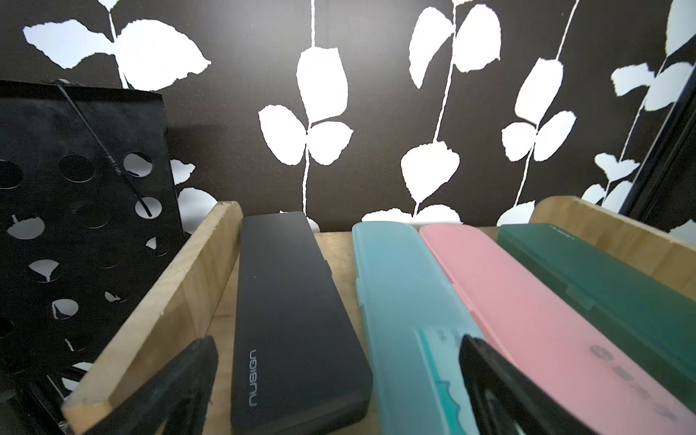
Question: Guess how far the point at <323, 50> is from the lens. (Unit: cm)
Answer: about 33.1 cm

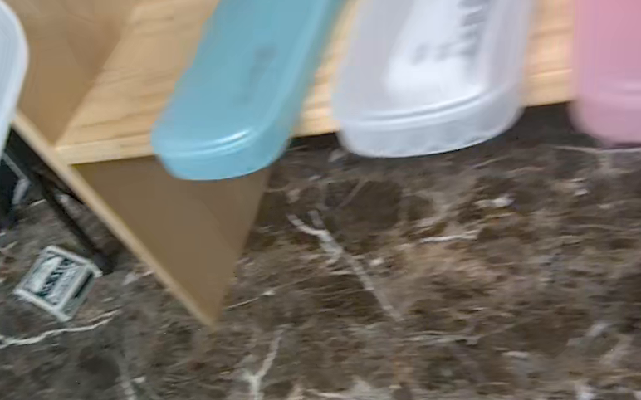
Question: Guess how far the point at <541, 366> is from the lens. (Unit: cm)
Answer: about 37.8 cm

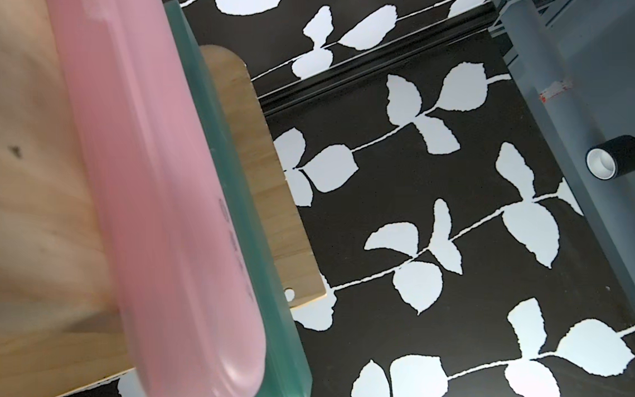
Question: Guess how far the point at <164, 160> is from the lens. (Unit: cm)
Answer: about 8.5 cm

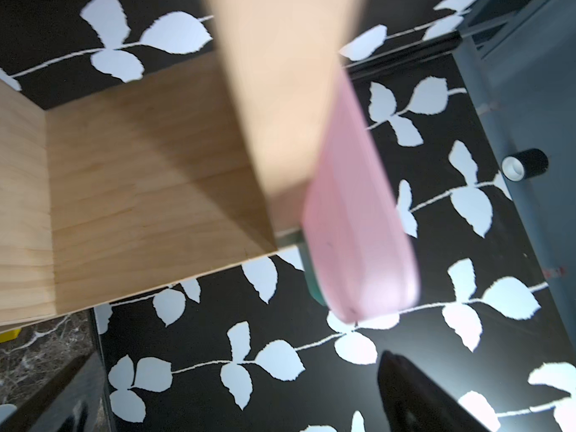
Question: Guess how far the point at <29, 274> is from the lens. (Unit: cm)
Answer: about 20.5 cm

